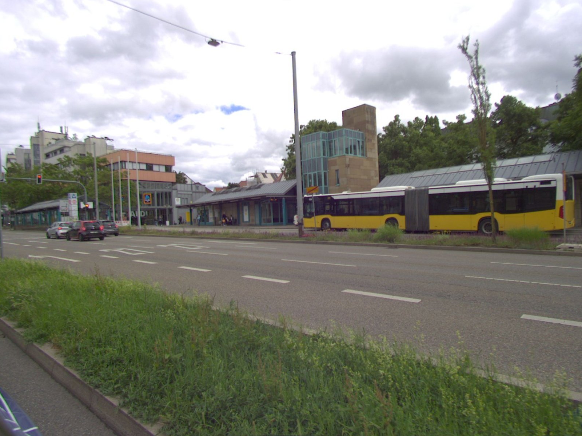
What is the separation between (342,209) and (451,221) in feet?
32.3

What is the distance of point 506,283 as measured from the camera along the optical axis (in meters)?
6.99

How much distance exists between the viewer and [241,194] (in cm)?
4379

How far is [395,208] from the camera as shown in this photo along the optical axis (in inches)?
955

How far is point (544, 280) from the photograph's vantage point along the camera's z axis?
7213mm

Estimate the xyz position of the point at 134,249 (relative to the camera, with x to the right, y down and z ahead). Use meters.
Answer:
(-6.94, 1.34, 16.10)

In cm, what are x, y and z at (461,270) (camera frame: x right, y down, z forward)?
(403, 121, 861)

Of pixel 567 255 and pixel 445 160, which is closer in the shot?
pixel 567 255

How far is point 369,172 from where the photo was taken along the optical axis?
118ft

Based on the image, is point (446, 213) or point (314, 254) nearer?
point (314, 254)

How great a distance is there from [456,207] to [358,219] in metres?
6.56

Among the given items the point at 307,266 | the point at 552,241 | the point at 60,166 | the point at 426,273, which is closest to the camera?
the point at 426,273

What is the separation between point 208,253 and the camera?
13.6 m

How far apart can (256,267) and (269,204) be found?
31.6m

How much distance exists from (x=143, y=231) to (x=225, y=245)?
18340mm

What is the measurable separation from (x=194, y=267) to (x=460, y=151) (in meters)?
40.6

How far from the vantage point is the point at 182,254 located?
1331 cm

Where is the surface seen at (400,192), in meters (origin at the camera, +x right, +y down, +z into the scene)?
(7.13, -1.61, 23.62)

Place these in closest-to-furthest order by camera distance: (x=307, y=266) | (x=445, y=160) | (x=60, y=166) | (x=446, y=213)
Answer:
(x=307, y=266), (x=446, y=213), (x=445, y=160), (x=60, y=166)

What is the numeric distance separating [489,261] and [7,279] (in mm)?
11573

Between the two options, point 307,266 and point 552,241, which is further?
point 552,241

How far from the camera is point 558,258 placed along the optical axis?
10.5m

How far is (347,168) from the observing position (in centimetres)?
3351
